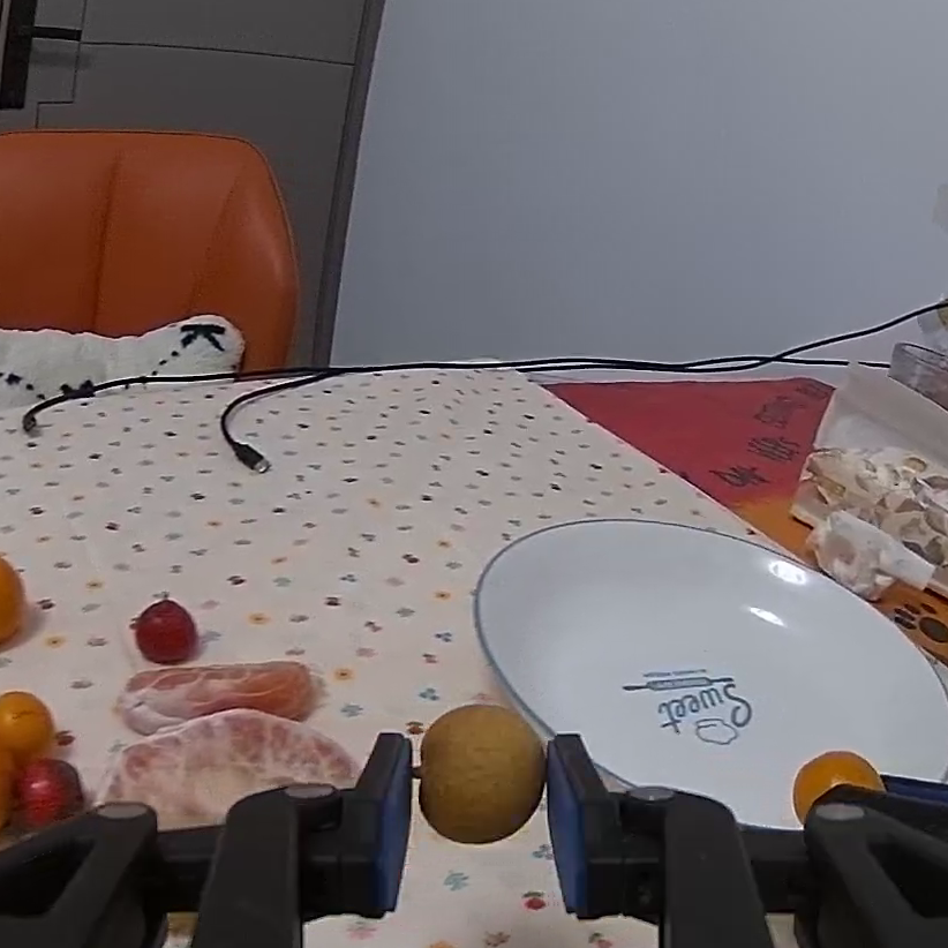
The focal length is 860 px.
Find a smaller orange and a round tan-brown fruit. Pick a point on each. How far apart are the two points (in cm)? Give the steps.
Smaller orange: pixel (21, 720), depth ≈ 24.9 cm
Round tan-brown fruit: pixel (482, 757), depth ≈ 15.2 cm
Gap across the image ≈ 15.4 cm
Depth gap = 24.9 - 15.2 = 9.7 cm
Straight-line distance = sqrt(gap across the image^2 + depth gap^2) = sqrt(15.4^2 + 9.7^2) = 18.2 cm
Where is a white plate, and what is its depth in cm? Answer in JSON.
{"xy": [707, 663], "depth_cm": 38.1}
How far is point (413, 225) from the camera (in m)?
1.646
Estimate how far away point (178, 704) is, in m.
0.280
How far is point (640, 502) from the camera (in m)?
0.537
